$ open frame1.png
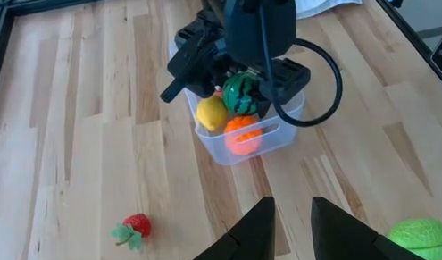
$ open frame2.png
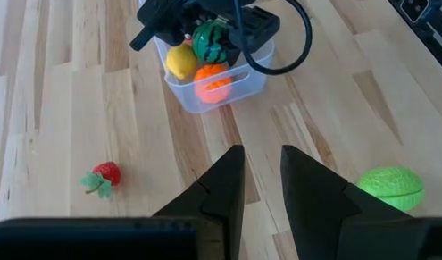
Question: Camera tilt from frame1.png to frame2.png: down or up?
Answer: Down

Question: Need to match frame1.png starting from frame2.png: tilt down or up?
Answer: Up

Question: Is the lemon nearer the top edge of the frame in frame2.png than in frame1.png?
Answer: Yes

